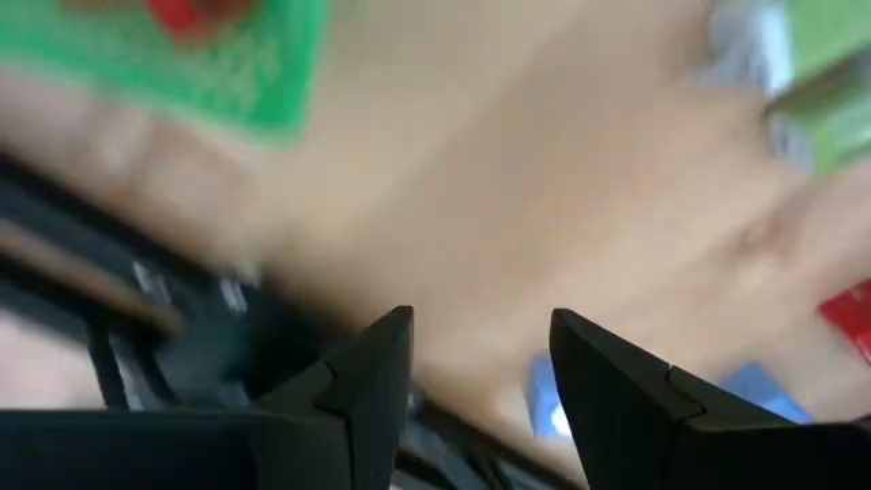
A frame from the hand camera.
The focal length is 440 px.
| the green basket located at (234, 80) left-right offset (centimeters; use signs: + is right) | -7.1 |
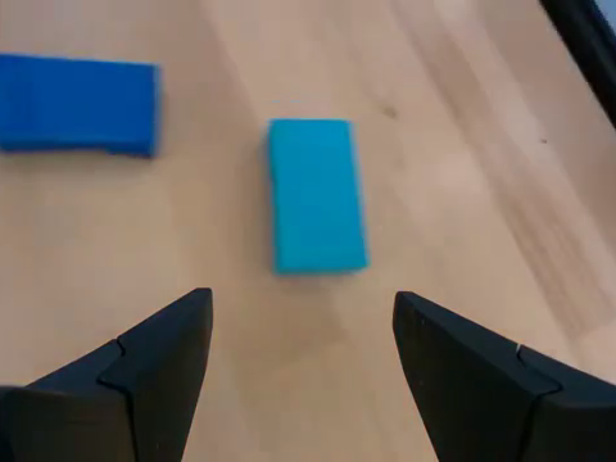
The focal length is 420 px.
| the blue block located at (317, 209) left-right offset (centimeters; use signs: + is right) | 1.0 |
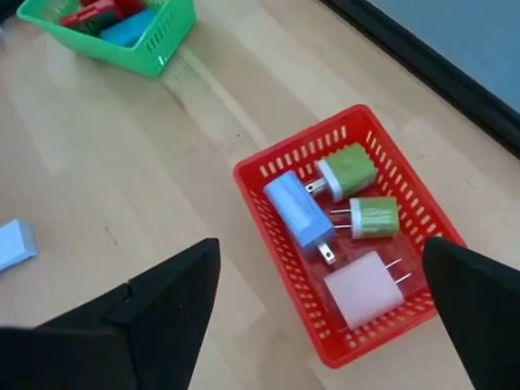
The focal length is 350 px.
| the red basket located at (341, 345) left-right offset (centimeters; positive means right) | 2.1 |
